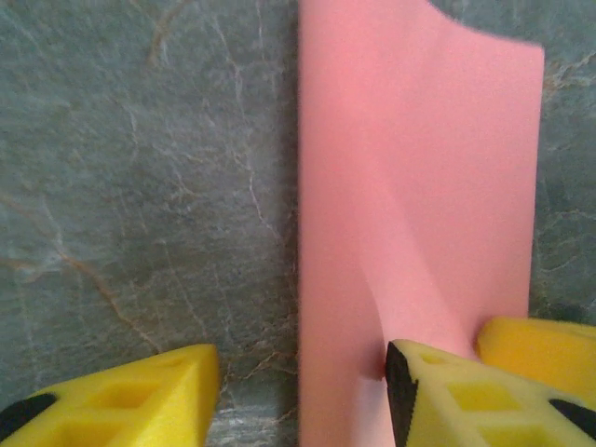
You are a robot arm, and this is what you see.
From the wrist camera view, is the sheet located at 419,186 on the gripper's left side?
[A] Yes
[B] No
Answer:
B
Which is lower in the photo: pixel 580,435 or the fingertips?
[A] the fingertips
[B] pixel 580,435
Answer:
B
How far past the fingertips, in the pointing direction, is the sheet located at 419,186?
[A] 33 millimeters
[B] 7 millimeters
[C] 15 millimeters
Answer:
A
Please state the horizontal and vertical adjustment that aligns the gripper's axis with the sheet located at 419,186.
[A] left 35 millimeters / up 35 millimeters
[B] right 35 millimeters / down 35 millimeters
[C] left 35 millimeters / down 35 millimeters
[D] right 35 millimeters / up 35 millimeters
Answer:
D
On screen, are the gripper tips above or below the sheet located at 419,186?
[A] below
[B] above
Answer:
A
